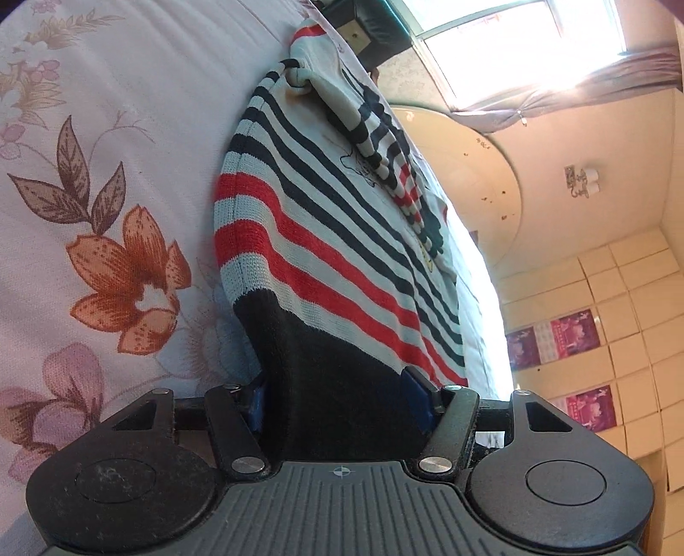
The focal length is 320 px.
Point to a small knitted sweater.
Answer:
(342, 240)

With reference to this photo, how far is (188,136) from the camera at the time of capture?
0.133m

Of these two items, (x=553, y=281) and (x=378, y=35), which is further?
(x=553, y=281)

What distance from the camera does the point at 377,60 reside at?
4.448 feet

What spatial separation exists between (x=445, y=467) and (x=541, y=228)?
299.7cm

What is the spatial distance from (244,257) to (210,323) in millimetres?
32

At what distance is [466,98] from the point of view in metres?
1.629

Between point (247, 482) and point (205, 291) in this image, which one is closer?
point (247, 482)

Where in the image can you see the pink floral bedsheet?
[107,193]

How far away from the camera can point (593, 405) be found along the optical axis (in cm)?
207.7

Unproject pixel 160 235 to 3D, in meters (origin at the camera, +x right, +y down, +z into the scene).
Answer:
(-0.073, -0.025, 0.113)

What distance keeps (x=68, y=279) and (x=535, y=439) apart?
0.142 metres

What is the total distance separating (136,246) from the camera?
102mm

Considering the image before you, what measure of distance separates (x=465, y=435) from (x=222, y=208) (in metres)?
0.137

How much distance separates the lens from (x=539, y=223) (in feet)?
7.755

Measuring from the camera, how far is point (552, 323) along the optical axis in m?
2.630

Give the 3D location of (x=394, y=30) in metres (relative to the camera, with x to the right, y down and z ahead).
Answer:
(0.275, -1.373, 1.211)

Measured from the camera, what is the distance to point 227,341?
132 millimetres

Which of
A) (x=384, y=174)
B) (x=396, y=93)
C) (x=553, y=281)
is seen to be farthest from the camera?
(x=553, y=281)
